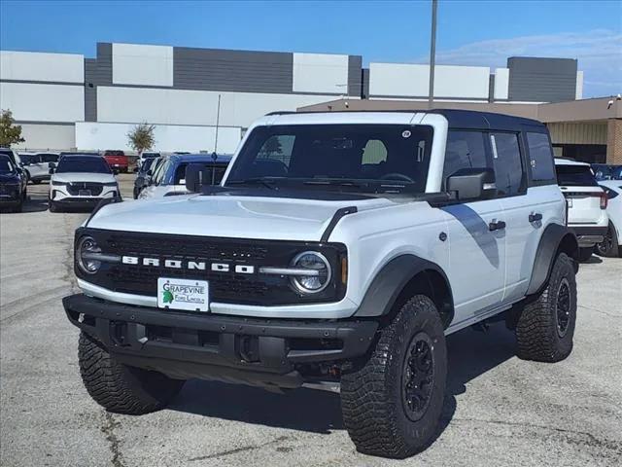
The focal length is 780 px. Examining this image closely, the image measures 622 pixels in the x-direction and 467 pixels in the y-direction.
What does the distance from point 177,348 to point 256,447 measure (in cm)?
95

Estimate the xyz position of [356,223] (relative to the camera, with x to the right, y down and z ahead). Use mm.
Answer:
(243, -55, 4203)

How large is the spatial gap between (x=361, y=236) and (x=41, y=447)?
245 centimetres

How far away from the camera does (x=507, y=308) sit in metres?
6.24

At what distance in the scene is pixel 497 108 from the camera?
151ft

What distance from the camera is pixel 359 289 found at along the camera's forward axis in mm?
4082

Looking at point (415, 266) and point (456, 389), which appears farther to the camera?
point (456, 389)

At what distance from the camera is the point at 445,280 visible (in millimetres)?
4875

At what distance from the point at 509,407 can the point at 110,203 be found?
3.13 meters

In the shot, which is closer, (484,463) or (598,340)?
(484,463)

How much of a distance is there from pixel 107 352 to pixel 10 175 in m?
19.0

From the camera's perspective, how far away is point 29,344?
7.49 m

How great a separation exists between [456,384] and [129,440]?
102 inches

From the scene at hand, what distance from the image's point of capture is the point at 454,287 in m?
5.11

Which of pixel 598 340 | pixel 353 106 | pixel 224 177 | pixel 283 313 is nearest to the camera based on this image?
pixel 283 313

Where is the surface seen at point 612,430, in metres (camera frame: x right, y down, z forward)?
(1.99, 1.30, 5.16)

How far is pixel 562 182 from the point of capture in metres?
12.8

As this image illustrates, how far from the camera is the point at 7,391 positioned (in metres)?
6.03

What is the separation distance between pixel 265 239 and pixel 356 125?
1.89m

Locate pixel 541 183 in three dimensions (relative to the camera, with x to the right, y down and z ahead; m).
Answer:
(2.06, -0.45, 6.97)

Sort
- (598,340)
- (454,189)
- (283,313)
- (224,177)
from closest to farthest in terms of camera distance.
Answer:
1. (283,313)
2. (454,189)
3. (224,177)
4. (598,340)

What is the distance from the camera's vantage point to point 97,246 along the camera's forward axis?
4660mm

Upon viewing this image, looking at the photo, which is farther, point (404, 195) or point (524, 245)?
point (524, 245)
